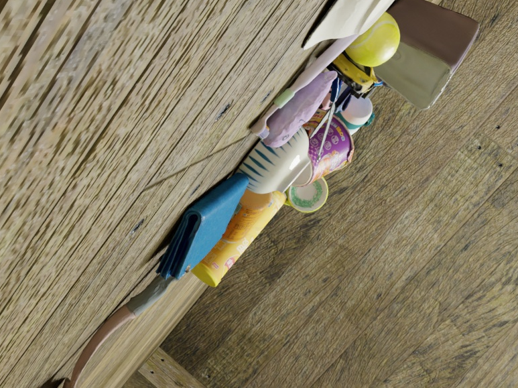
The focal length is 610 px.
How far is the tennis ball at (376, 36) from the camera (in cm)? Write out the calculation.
Edges: (353, 62), (396, 22)
Physical span across the line of sight ≈ 6.7 cm
Span in the image = √((396 − 353)² + (62 − 22)²) = 59 px
Distance from the camera = focal length × physical span ÷ span in the image = 610 × 6.7 ÷ 59 = 69.3 cm
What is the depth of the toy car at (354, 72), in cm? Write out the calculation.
Edges: (332, 61), (373, 89)
Physical span across the line of sight ≈ 6.1 cm
Span in the image = √((373 − 332)² + (89 − 61)²) = 50 px
Distance from the camera = focal length × physical span ÷ span in the image = 610 × 6.1 ÷ 50 = 74.4 cm
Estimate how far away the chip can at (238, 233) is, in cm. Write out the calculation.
Edges: (276, 190), (201, 281)
Physical span across the line of sight ≈ 21.4 cm
Span in the image = √((276 − 201)² + (281 − 190)²) = 118 px
Distance from the camera = focal length × physical span ÷ span in the image = 610 × 21.4 ÷ 118 = 110.6 cm
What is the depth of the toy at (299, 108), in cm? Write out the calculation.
Edges: (264, 144), (336, 72)
Physical span across the line of sight ≈ 11.5 cm
Span in the image = √((336 − 264)² + (144 − 72)²) = 102 px
Distance from the camera = focal length × physical span ÷ span in the image = 610 × 11.5 ÷ 102 = 68.8 cm
